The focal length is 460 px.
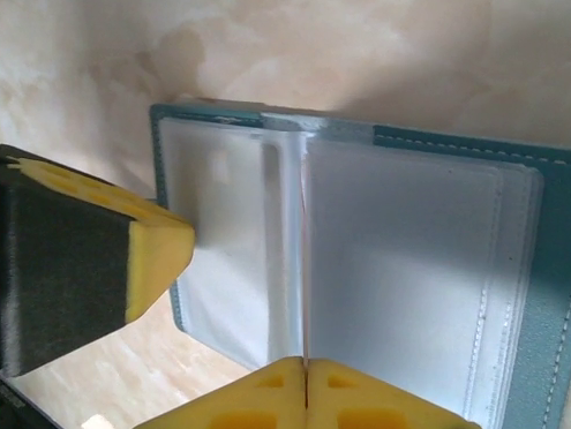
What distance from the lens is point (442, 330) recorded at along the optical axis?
5.20 inches

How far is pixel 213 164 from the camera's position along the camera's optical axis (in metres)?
0.162

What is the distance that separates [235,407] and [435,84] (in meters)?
0.090

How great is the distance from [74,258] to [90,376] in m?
0.209

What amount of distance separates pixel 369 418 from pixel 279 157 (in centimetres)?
8.9

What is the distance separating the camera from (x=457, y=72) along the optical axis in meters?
0.110

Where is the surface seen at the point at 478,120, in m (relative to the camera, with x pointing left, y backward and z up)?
(-0.048, -0.111, 0.023)

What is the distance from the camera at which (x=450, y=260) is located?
12.5 cm

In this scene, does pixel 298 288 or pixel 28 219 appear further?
pixel 298 288

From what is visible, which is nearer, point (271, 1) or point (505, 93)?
point (505, 93)

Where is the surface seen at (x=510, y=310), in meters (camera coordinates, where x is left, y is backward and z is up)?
(-0.060, -0.119, -0.026)

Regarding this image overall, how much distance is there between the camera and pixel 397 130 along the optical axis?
12.4 centimetres

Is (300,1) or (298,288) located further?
(298,288)

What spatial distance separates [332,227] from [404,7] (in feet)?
0.219

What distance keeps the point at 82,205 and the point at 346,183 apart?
0.252ft

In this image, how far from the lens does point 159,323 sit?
23.2 centimetres

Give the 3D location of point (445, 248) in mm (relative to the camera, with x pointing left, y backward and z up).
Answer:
(-45, -124, -9)

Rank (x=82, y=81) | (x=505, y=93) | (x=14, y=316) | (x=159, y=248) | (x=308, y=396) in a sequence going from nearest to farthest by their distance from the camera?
1. (x=308, y=396)
2. (x=505, y=93)
3. (x=14, y=316)
4. (x=159, y=248)
5. (x=82, y=81)

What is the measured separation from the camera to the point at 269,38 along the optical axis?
14.2 cm

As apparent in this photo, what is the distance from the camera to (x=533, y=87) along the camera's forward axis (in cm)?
10.1

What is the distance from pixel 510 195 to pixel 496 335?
0.041 metres

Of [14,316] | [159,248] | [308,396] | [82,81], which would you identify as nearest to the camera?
[308,396]

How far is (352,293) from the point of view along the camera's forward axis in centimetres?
14.7
